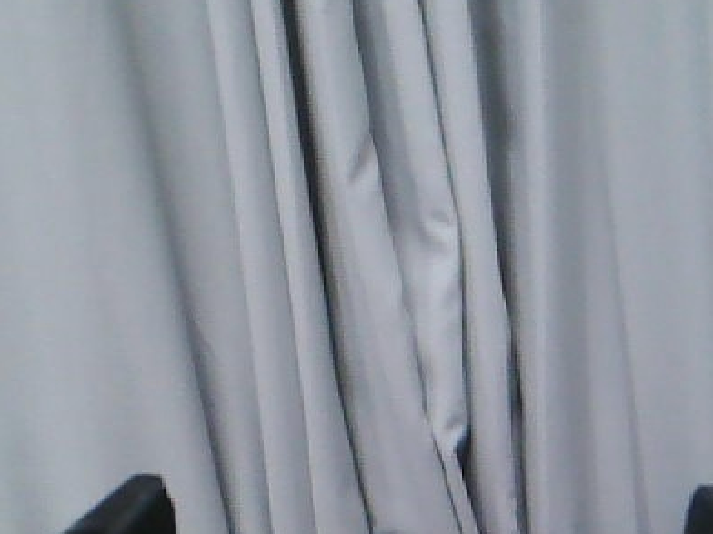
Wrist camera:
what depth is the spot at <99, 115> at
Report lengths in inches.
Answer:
24.7 in
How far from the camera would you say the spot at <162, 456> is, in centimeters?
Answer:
66.2 cm
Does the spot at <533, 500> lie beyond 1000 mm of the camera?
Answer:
nope
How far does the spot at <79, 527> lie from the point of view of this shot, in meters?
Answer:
0.095 m
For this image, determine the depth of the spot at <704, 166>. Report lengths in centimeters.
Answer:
73.8 cm
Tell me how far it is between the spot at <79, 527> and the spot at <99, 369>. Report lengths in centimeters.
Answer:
57.2 cm
